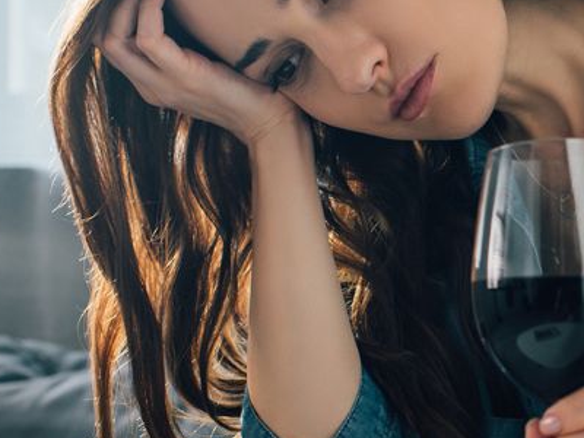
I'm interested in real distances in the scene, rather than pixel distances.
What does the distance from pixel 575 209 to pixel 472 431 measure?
59 centimetres

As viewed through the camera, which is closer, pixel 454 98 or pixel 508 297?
pixel 508 297

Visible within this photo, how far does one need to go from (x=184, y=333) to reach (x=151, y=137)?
18 cm

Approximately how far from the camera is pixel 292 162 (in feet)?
4.50

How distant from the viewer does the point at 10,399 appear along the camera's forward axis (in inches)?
77.1

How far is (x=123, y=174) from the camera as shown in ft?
4.72

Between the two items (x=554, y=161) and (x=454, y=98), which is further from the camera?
(x=454, y=98)

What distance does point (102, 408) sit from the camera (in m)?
1.42

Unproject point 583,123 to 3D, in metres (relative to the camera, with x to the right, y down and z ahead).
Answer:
(0.23, -0.08, 1.34)

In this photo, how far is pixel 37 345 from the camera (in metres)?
2.16

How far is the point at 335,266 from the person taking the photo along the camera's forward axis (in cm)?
138

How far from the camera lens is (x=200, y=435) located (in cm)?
189

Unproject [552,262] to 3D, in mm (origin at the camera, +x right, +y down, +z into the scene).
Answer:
(127, 21, 812)

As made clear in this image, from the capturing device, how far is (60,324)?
2371 millimetres

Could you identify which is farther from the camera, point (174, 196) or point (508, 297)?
point (174, 196)

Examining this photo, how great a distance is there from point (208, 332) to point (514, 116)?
330 mm

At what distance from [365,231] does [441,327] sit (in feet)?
0.38

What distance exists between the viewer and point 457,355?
4.59 ft

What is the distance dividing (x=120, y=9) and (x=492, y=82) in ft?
0.97

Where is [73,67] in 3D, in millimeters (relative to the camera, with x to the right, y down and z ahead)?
(-181, -125, 1377)

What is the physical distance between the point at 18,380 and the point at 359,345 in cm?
74
